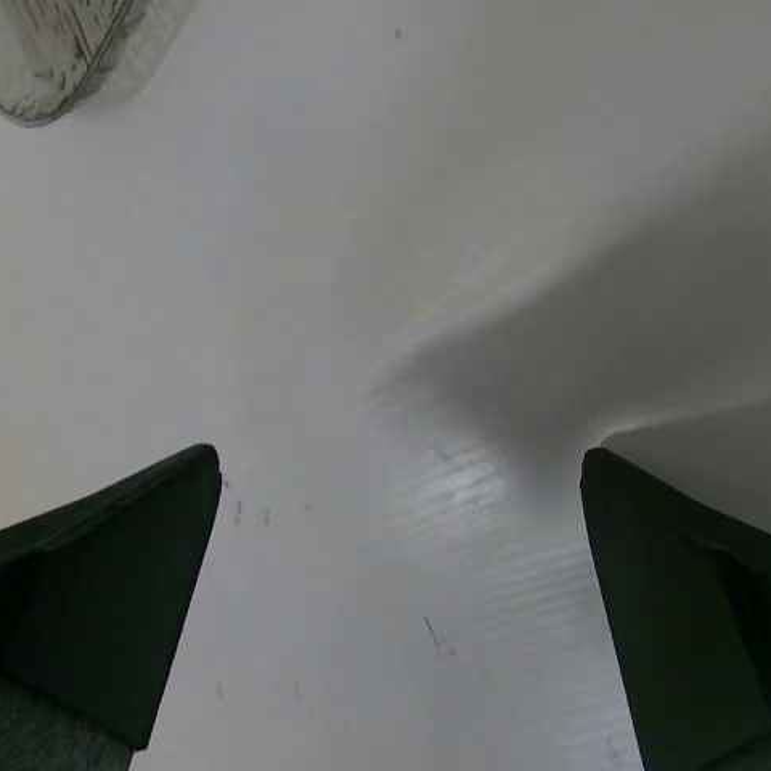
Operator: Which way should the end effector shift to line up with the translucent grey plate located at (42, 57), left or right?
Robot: left
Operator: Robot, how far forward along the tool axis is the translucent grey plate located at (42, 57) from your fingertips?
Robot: 17.8 cm
